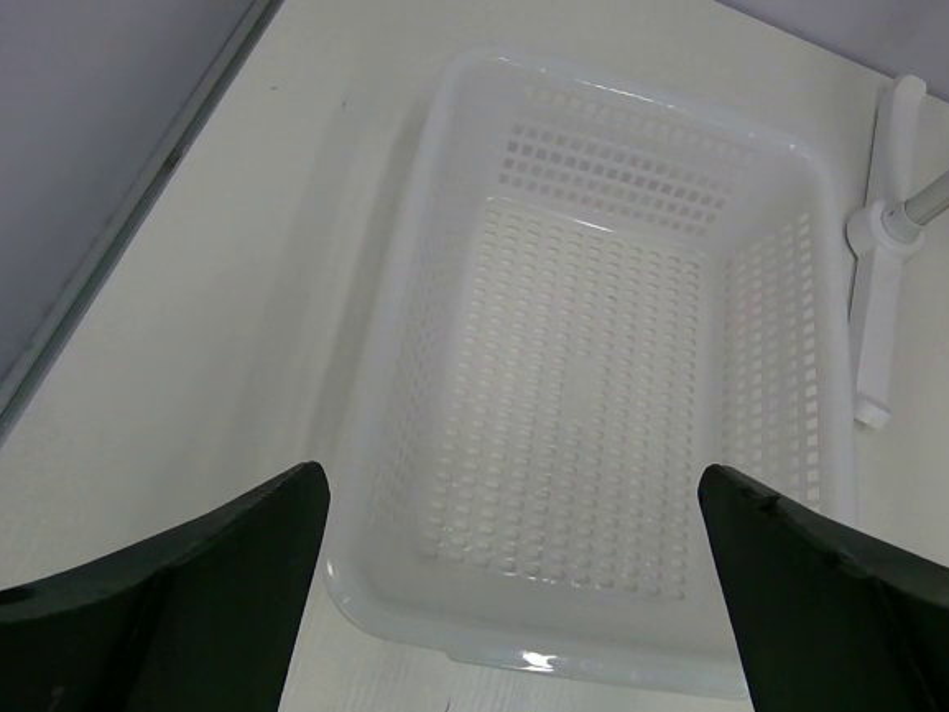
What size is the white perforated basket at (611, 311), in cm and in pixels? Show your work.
Real size ≈ 26.9 cm
Opposite edges: (372, 326), (851, 448)
Size in pixels = √((851 - 372)² + (448 - 326)²) = 494 px
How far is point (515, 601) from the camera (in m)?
0.38
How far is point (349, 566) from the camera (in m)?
0.27
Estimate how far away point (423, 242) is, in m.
0.34
